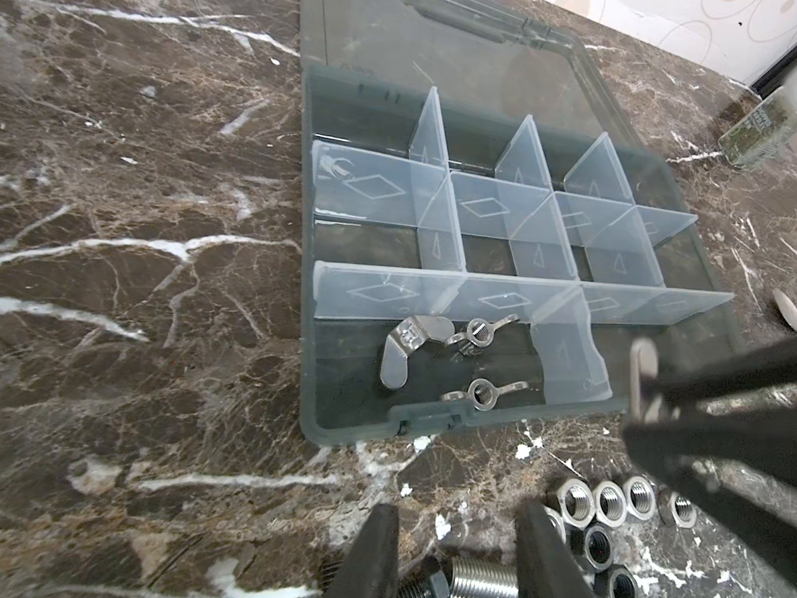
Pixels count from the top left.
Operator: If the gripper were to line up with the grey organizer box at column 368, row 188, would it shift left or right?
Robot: Left.
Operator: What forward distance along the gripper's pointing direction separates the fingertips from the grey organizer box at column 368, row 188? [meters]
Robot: 0.173 m.
